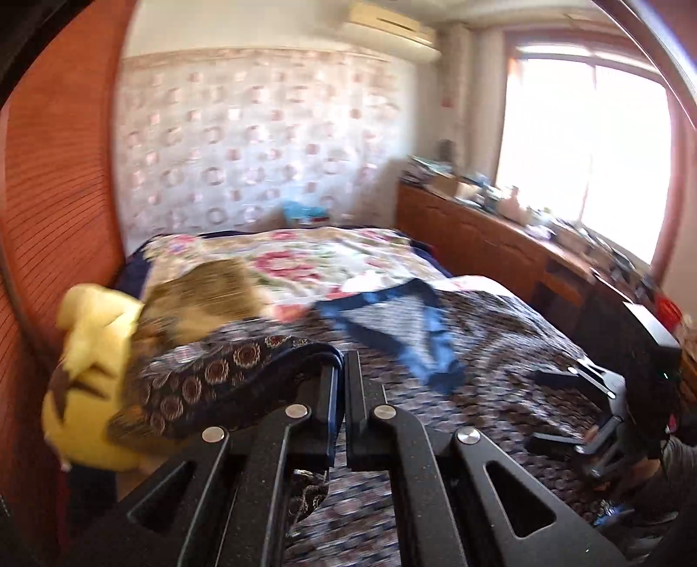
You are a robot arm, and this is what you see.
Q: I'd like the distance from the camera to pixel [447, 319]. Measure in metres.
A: 0.433 metres or so.
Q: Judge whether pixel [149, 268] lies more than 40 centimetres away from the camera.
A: Yep.
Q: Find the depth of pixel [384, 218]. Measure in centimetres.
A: 236.0 centimetres, roughly.
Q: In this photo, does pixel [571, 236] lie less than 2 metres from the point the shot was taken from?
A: Yep.
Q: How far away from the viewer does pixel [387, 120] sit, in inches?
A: 74.0 inches.
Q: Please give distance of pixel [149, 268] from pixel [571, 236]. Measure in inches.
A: My estimate is 87.0 inches.
